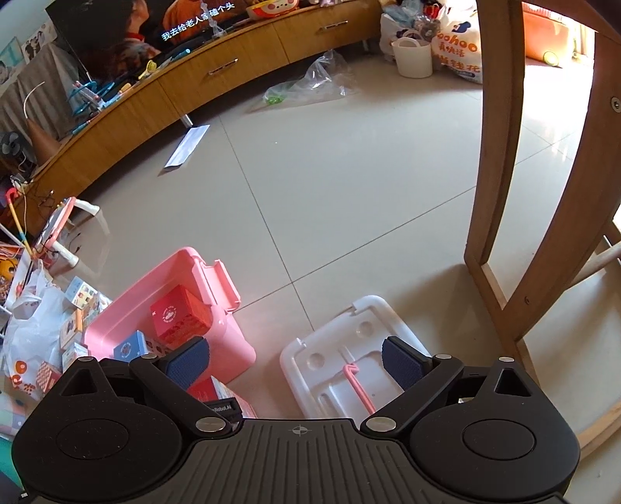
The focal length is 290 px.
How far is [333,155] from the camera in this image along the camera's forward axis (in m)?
0.700

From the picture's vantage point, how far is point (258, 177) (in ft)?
2.455

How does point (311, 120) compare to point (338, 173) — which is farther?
point (311, 120)

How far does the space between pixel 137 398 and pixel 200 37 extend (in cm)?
144.9

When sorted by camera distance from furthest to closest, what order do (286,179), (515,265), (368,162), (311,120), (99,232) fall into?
(99,232), (311,120), (286,179), (368,162), (515,265)

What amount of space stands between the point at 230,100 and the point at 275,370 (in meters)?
1.291

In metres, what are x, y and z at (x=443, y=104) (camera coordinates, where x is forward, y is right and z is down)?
(0.705, 0.459, -0.517)

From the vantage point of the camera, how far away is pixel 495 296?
336 millimetres

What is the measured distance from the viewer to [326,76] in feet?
3.141

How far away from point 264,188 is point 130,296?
42.7cm

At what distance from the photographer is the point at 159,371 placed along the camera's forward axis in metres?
0.079

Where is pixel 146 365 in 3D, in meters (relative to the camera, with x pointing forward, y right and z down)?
(0.082, -0.049, 0.031)

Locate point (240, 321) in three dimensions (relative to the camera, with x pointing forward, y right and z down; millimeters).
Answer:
(517, -100, 92)

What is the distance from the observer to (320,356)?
1.366 ft

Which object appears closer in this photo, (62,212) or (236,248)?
(236,248)

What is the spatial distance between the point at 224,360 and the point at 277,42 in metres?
1.187

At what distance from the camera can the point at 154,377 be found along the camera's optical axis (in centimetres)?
7.6

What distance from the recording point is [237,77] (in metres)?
0.985

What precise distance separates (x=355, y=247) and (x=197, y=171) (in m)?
0.647

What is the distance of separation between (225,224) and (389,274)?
1.339 ft

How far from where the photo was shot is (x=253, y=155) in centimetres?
83.0

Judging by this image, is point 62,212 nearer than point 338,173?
No

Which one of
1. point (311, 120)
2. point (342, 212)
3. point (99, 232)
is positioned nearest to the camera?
point (342, 212)
